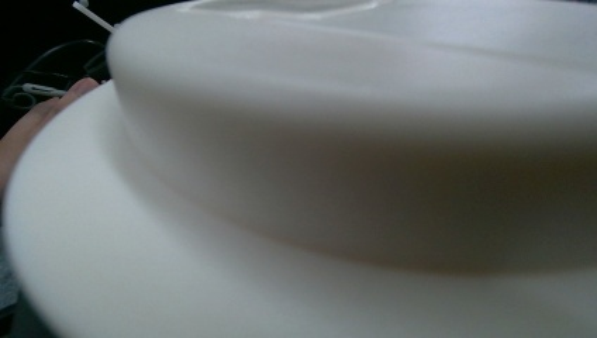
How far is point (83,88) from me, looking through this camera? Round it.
0.26 metres.
